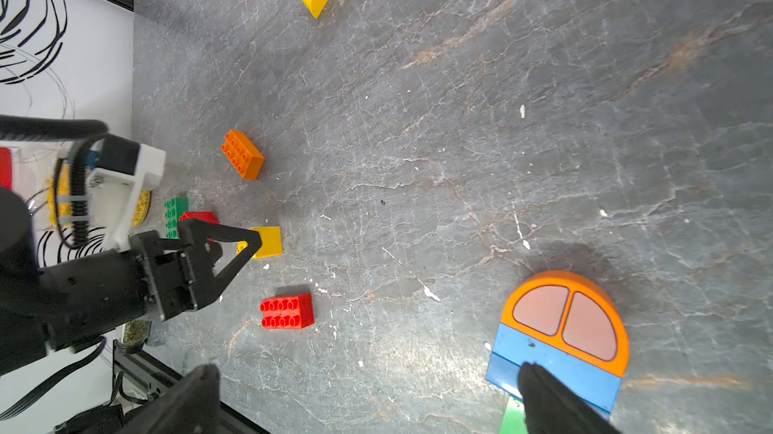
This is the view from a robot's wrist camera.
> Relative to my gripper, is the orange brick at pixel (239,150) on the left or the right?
Left.
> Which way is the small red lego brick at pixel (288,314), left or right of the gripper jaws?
Left.
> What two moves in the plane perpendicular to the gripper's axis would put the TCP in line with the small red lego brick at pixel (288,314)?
Left: 9.1 cm / down: 16.0 cm.
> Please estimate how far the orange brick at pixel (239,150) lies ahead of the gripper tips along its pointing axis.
Approx. 31.6 cm.
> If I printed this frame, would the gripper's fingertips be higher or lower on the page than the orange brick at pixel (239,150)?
Lower.
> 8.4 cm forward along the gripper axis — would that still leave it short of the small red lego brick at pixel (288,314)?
Yes.
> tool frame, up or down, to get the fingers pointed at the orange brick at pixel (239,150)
Down.
